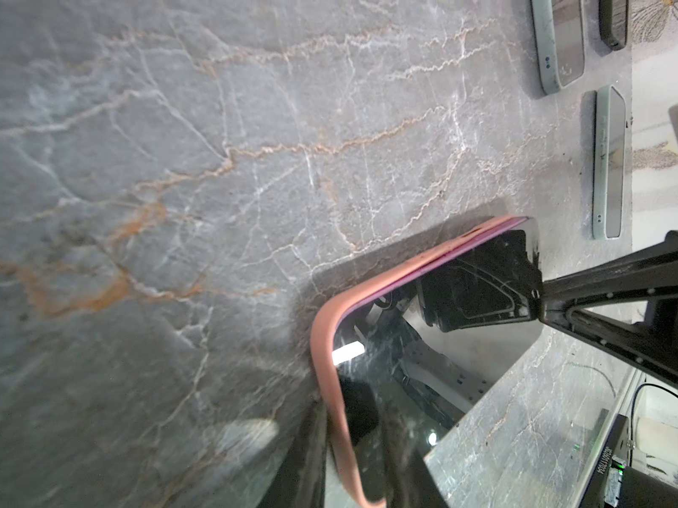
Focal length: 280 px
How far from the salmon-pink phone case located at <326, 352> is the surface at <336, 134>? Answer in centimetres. Just about 6.9 cm.
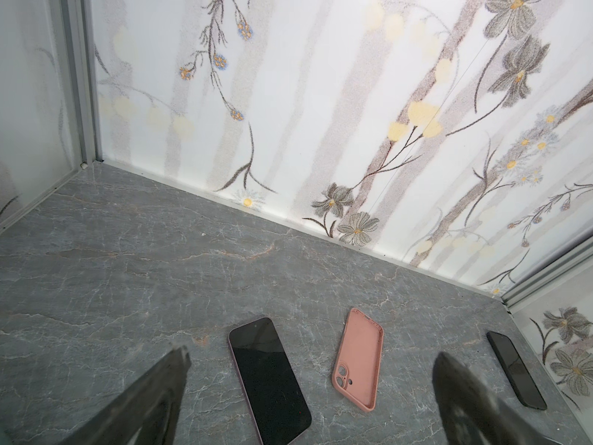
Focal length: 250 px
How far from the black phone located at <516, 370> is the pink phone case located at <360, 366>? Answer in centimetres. Just about 42.7 cm.
